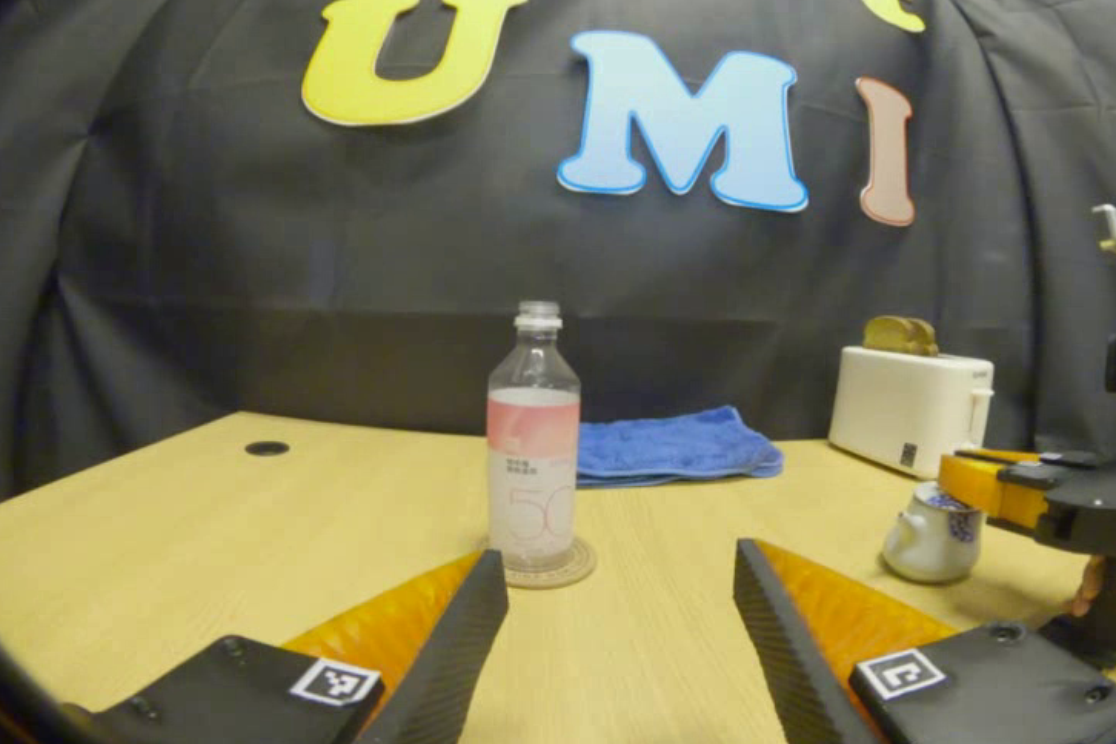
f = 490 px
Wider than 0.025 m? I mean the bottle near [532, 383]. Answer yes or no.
Yes.
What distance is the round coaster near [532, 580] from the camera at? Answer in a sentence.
In this image, the depth of the round coaster near [532, 580] is roughly 30.4 cm.
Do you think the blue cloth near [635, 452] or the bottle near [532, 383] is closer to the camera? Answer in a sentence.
When the blue cloth near [635, 452] and the bottle near [532, 383] are compared by distance to the camera, the closer is the bottle.
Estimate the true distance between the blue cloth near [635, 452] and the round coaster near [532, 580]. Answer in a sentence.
Taking depth into account, the blue cloth near [635, 452] and the round coaster near [532, 580] are 28.1 cm apart.
